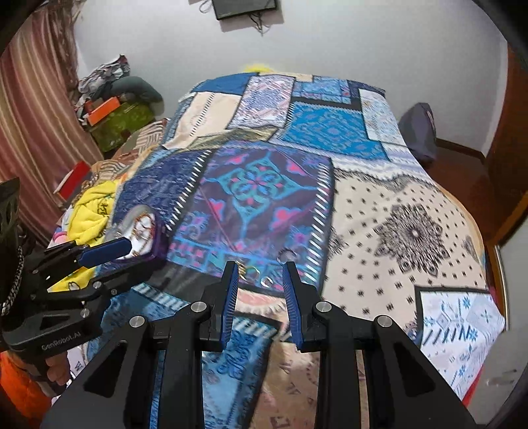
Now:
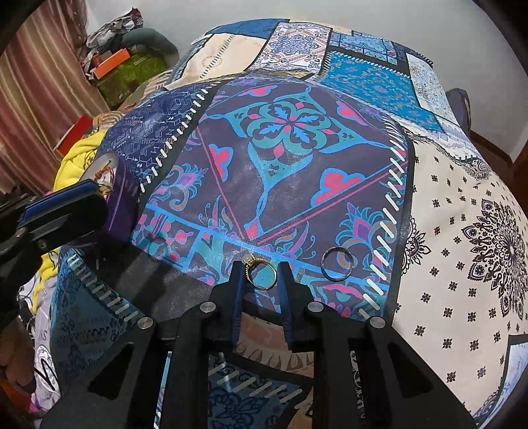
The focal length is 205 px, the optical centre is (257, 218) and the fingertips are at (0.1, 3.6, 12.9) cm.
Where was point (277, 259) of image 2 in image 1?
[254, 260]
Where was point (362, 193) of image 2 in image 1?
[299, 218]
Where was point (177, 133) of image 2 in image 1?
[187, 191]
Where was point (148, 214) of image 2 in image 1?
[176, 242]
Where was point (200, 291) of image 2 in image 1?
[213, 281]
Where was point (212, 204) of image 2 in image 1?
[215, 234]
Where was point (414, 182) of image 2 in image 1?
[334, 207]
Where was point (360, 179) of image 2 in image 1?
[297, 210]
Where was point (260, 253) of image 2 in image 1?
[245, 257]
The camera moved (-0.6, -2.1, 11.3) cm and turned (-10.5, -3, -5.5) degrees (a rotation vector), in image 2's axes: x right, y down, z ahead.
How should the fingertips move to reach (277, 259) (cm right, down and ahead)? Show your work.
In image 1: (254, 260)
Lens distortion: small
With the camera's turn undone = (254, 260) rotated by (10.5, 3, 5.5) degrees = (263, 222)
Disparity in y = 222 - 259 = -37 px
Pixels from centre = 222 - 218 = 4 px
Depth = (focal length * move down - pixels from centre * move ahead) / disparity = (205 * (-2.1) - 4 * 11.3) / (-37) = (-430.5 - 45.2) / (-37) = -475.7 / (-37) = 12.9 cm
Right of the camera ~ 1.3 cm
Down from the camera ~ 2.7 cm
From the fingertips = (right, down, depth) - fingertips = (1.3, 2.7, 12.9) - (0.1, 3.6, 12.9) = (1.2, -0.9, 0.0) cm
If I closed now, would that point be between the fingertips? yes
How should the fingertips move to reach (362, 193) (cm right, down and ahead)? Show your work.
In image 1: (299, 218)
Lens distortion: too large to triangulate
Estimated depth ~ 12.5 cm
Right of the camera ~ 7.1 cm
Down from the camera ~ -1.7 cm
From the fingertips = (right, down, depth) - fingertips = (7.1, -1.7, 12.5) - (0.1, 3.6, 12.9) = (7.0, -5.3, -0.4) cm
If I closed now, would that point be between the fingertips? no
